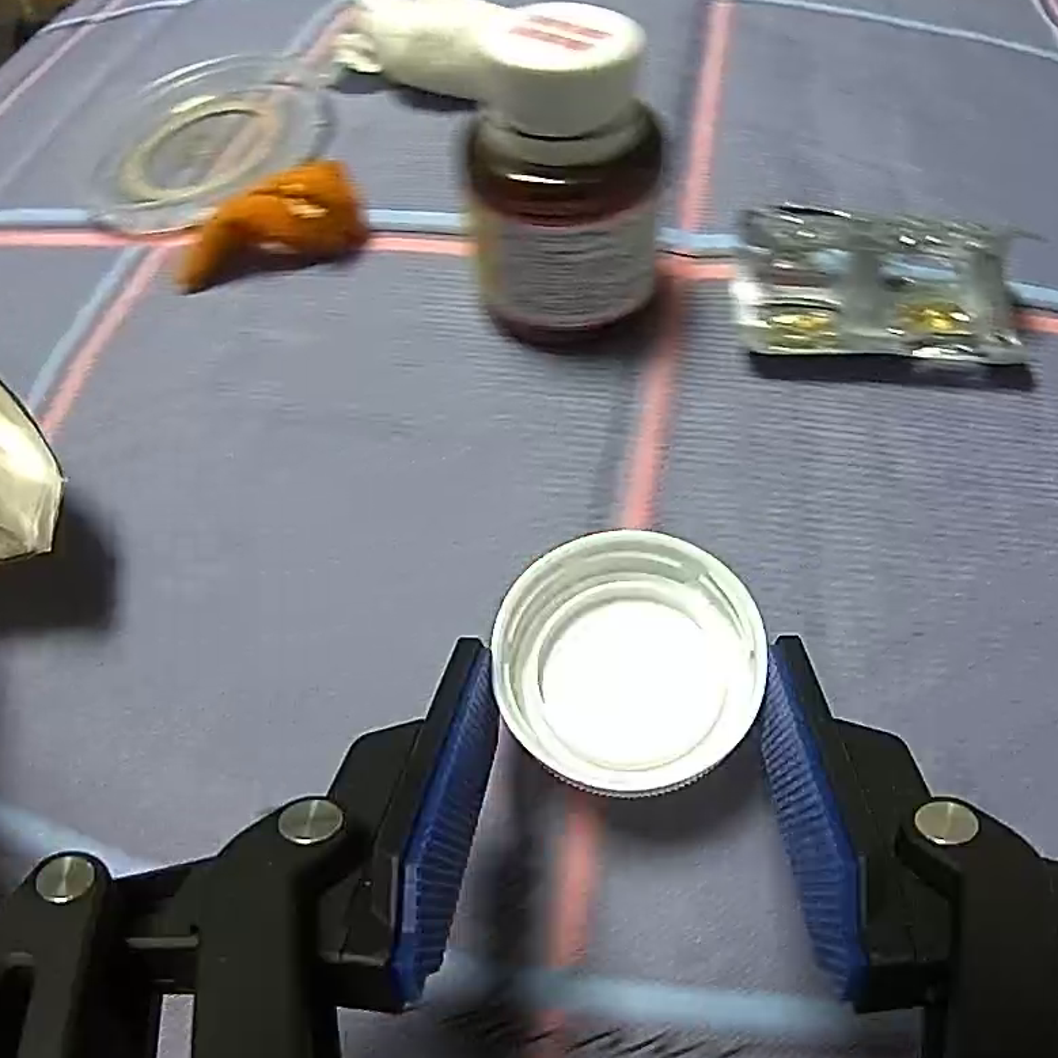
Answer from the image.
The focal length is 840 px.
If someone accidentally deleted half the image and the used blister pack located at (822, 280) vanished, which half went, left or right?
Right.
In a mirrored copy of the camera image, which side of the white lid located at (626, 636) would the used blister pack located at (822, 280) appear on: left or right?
Left.
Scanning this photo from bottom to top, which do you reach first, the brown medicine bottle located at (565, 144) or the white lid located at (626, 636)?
The white lid.
